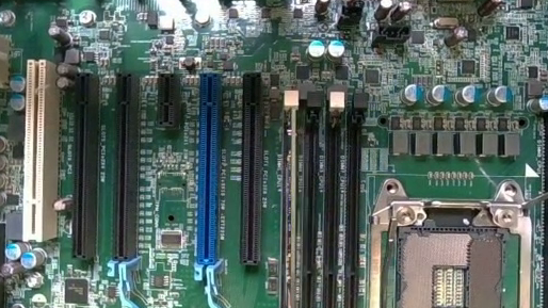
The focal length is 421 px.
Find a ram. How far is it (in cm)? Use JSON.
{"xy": [289, 211], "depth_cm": 20.4}
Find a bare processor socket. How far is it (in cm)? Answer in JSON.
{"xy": [450, 285], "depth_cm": 20.0}
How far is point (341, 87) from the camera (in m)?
0.201
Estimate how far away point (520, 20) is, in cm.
20.1
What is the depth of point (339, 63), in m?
0.205
